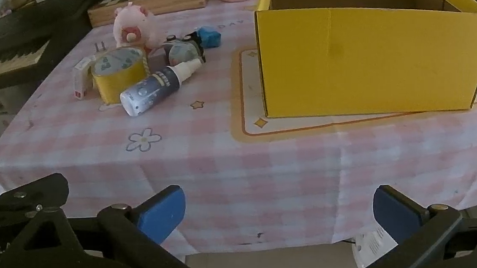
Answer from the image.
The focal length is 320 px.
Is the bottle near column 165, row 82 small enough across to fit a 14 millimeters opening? Nope.
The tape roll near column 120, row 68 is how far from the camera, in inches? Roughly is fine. 15 inches.
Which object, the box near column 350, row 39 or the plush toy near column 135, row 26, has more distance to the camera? The plush toy.
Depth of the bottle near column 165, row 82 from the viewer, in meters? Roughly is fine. 0.36 meters.
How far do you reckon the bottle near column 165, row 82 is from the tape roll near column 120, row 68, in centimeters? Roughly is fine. 8 centimeters.
